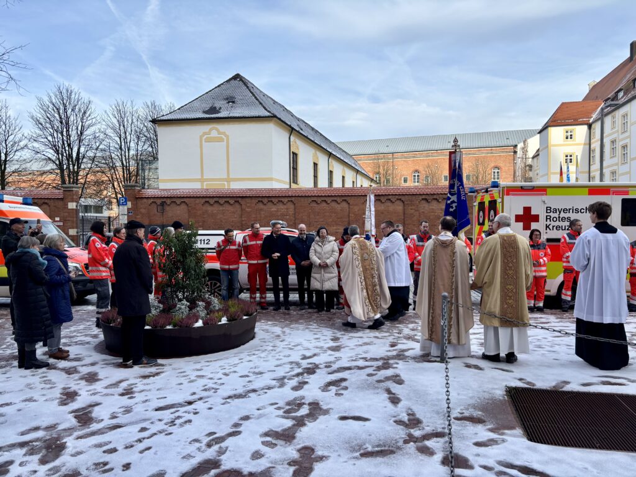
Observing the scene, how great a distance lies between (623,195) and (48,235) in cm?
1069

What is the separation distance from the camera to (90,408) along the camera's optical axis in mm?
4750

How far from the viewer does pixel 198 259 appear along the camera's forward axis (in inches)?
288

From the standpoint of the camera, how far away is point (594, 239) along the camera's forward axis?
6.01m

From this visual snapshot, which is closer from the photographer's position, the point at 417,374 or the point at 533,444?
the point at 533,444

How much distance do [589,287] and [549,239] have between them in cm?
454

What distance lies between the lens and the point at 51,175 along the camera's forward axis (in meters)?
44.6

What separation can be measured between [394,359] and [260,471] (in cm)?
326

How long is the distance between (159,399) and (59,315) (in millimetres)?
2447

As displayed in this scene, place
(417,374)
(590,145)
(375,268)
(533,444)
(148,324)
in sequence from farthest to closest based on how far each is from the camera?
(590,145), (375,268), (148,324), (417,374), (533,444)

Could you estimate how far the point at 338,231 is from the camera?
24266 mm

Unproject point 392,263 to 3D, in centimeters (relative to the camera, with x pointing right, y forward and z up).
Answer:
(145, 936, -48)

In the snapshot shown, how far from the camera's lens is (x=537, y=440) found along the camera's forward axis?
3977mm

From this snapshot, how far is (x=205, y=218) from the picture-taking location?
970 inches

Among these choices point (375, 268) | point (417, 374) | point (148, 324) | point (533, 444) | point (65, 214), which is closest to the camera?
point (533, 444)

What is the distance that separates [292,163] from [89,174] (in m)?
18.1

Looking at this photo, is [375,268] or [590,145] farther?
[590,145]

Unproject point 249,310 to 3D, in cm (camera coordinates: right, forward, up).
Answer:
(-109, 758, -114)

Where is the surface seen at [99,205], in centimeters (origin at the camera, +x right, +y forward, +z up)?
(-1891, 4138, 288)

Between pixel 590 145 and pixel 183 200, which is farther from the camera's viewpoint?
pixel 590 145

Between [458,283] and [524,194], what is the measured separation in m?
4.71

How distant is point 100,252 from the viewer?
27.8 feet

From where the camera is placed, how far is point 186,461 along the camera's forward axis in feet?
11.9
